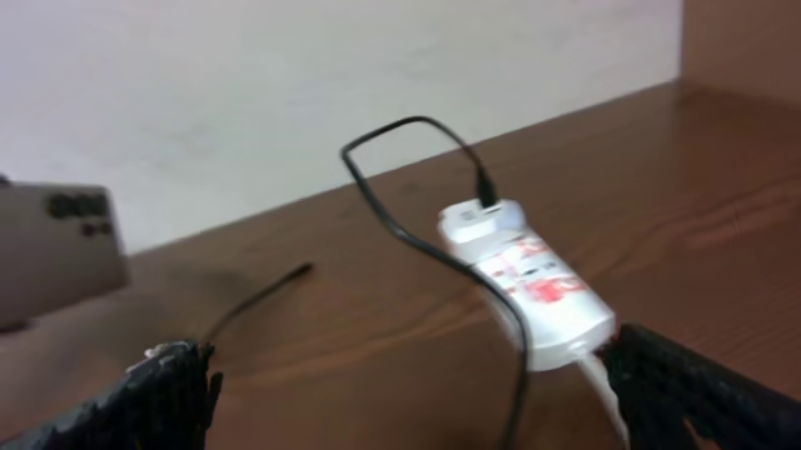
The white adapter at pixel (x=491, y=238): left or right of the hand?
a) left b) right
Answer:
b
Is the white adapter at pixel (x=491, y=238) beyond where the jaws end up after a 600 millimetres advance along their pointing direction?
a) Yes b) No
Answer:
b
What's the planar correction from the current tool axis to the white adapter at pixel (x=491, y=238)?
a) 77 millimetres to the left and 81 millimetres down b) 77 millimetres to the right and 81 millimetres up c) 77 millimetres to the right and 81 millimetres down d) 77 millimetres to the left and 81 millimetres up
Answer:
c
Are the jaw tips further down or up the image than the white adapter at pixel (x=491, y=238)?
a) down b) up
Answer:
a
